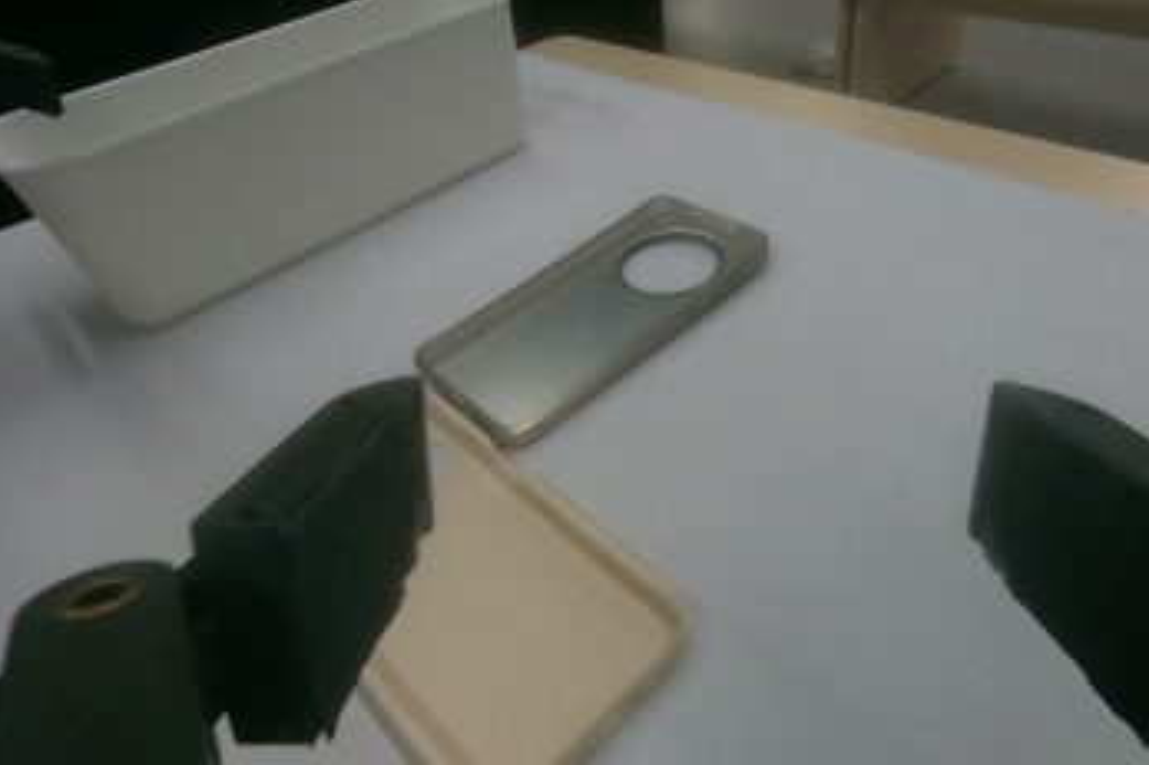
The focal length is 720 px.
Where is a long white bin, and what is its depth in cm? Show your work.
Pixel: (256, 134)
Opposite edges: (52, 229), (517, 74)
Apparent size = sqrt((517 - 52)^2 + (229 - 74)^2) = 490 px
Physical size: about 25.7 cm
Depth = focal length * physical size / apparent size = 720 * 25.7 / 490 = 37.8 cm
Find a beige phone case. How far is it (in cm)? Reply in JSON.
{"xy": [511, 627], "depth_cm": 22.6}
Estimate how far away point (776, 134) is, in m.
0.460
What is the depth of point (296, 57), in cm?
44.5
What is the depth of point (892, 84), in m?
1.944
